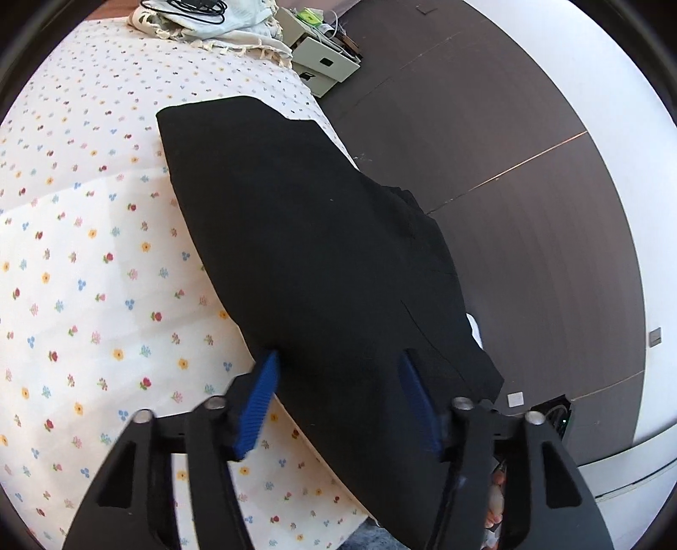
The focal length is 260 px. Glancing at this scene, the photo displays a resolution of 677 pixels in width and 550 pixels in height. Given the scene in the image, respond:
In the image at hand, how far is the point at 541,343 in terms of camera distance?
2.906 ft

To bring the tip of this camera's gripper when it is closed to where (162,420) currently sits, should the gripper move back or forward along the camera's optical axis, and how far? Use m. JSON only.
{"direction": "back", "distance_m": 0.067}

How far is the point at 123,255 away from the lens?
0.122 metres

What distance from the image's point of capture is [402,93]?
95.0cm

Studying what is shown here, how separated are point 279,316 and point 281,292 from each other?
0.012 meters

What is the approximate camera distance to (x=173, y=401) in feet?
0.394

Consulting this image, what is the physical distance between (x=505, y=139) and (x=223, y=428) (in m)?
1.189

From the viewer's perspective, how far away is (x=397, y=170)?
1.108m

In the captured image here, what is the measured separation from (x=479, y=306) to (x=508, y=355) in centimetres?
29.6

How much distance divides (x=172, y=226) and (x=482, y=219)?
3.607 feet

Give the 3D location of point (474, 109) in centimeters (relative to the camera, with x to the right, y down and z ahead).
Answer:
(58.5, -74.5, 79.0)

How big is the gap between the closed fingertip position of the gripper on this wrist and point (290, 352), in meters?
0.023

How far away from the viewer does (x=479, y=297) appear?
3.411ft

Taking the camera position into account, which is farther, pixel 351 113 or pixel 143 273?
pixel 351 113

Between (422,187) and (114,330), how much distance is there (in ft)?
3.885

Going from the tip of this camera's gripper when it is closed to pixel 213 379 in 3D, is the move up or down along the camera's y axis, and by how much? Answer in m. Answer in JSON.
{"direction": "down", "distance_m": 0.023}

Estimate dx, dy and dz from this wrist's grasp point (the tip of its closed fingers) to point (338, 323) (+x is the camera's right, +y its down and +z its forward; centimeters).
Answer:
(0.2, -1.6, 0.1)

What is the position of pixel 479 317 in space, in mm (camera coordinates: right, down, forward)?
(661, 141, 1063)

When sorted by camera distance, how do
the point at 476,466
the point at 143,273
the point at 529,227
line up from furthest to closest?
1. the point at 529,227
2. the point at 143,273
3. the point at 476,466

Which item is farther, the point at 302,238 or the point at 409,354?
the point at 302,238

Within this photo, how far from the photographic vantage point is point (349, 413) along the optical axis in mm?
117

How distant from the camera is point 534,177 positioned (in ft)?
2.426

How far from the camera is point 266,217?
13.8cm

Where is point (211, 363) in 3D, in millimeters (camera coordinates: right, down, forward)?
(-77, 48, 144)

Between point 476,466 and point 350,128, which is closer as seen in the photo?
point 476,466

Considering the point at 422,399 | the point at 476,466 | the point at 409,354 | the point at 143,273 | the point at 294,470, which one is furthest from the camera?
the point at 294,470

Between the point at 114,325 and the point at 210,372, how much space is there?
68mm
